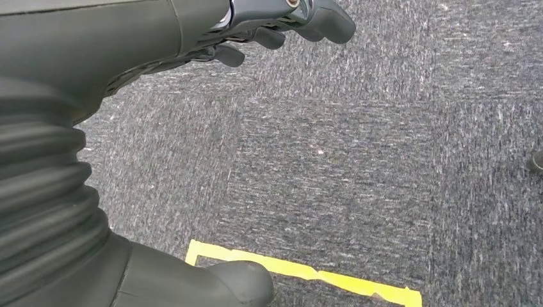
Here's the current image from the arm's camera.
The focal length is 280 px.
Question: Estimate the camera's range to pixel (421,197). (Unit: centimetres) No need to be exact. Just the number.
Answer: 41

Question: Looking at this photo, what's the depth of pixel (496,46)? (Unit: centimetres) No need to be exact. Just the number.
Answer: 45

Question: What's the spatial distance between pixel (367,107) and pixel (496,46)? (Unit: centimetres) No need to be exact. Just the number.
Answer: 23

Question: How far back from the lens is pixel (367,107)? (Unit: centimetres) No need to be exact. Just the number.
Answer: 47

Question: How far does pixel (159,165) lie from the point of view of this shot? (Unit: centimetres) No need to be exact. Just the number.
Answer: 54

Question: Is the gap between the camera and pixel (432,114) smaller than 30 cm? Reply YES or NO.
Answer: NO

